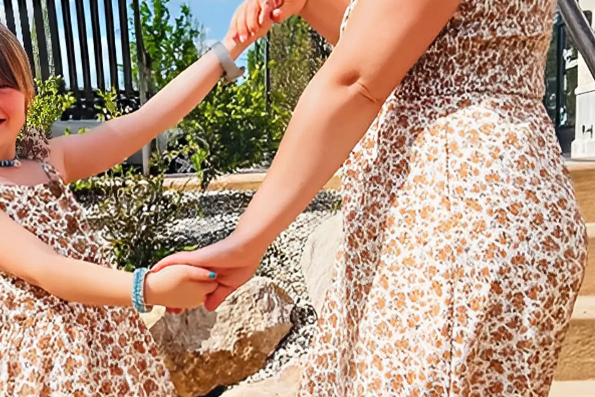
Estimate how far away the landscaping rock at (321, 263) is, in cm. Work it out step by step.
Edge pixels: (339, 212), (317, 312)
Actual size ≈ 40.3 cm
Apparent size = √((339 - 317)² + (312 - 212)²) = 102 px
Focal length ≈ 1050 px
Distance = focal length × actual size / apparent size = 1050 × 40.3 / 102 = 414.9 cm
